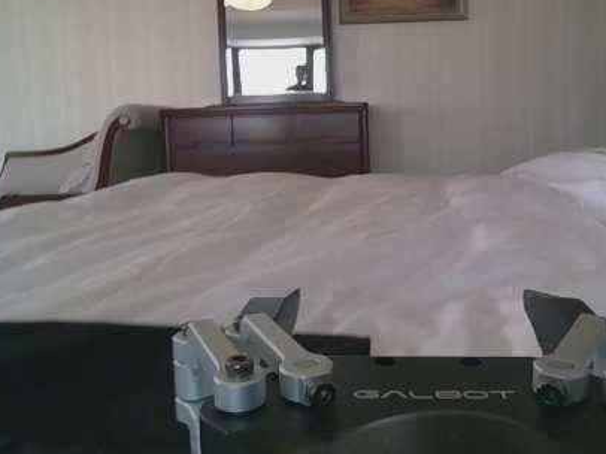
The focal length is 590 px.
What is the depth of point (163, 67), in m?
3.72
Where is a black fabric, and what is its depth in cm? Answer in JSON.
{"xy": [45, 424], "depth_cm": 35.0}
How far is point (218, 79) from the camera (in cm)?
372.2
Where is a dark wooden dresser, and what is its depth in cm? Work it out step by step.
Location: (311, 138)
Opposite edges: (164, 139), (367, 139)
Span in the image = 367 − 164 = 203 px
Physical span ≈ 113.8 cm
Depth = focal length × physical span ÷ span in the image = 590 × 113.8 ÷ 203 = 330.7 cm
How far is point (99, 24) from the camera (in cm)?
370.0
